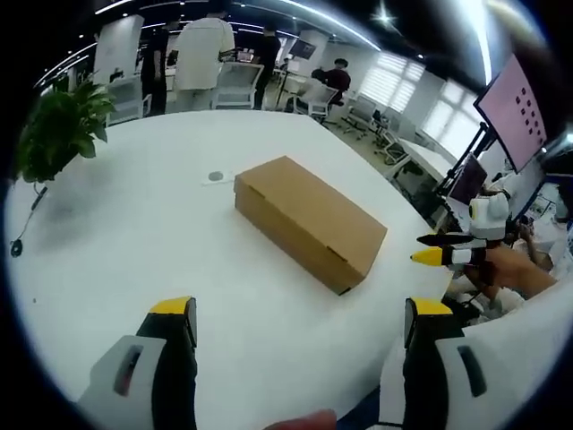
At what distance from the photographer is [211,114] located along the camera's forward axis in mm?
736

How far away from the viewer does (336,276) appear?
1.015 feet

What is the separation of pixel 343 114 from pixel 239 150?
14.073 feet

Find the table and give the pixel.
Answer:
(116, 242)

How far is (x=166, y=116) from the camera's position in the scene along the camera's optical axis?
2.073 ft

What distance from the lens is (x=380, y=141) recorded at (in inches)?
151.34

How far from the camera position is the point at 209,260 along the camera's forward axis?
305 mm

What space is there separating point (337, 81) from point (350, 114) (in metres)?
1.282

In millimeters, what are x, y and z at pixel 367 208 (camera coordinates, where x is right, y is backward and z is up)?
(222, -570, 27)

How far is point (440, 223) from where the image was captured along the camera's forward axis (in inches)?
60.46

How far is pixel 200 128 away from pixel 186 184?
35.8 cm

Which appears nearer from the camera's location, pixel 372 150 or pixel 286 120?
pixel 286 120

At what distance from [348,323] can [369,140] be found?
4558 mm

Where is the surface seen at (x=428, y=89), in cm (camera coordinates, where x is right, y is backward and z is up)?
(329.4, -303.3, 321.4)

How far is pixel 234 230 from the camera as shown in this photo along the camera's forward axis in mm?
365

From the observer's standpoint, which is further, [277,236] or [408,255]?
[408,255]

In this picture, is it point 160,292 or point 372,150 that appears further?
point 372,150

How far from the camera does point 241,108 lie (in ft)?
5.970
